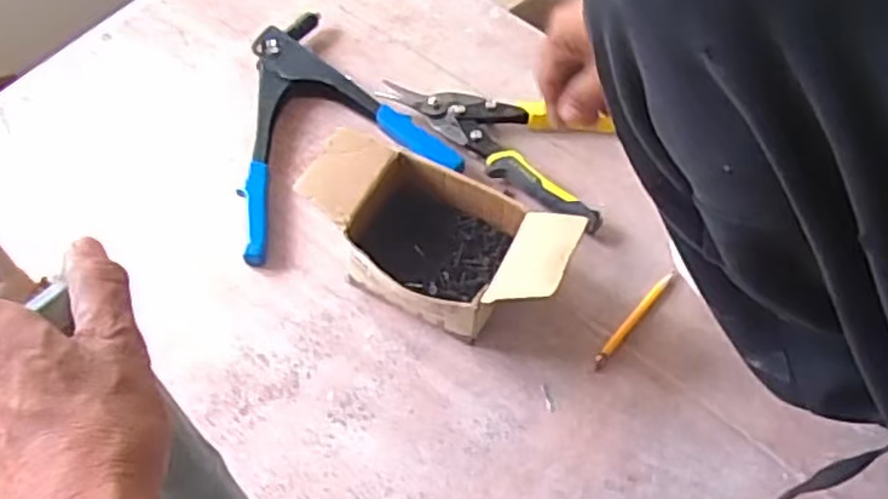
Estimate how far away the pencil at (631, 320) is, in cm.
64.3
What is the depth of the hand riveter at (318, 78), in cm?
72.1
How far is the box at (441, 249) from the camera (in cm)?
61.4
